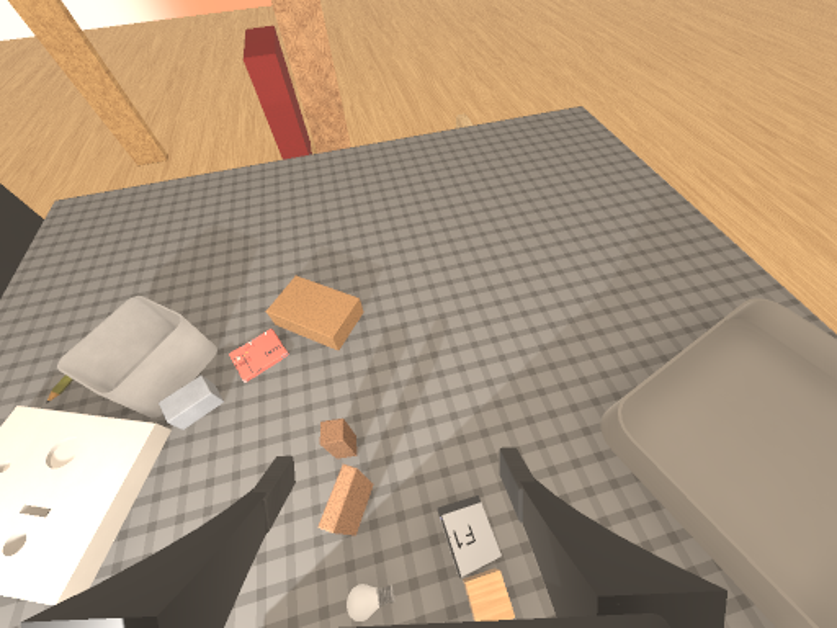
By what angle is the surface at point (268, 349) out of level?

0 degrees

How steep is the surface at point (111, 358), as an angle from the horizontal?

90 degrees

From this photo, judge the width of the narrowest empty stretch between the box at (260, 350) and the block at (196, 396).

28 millimetres

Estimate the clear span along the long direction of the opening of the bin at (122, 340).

95 millimetres

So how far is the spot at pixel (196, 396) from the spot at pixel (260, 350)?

79 millimetres

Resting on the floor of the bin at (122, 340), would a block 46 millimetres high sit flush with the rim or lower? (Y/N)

Y

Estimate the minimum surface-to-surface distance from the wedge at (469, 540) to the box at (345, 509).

65 millimetres

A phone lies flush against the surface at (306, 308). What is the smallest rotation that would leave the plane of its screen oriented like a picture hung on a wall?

90 degrees

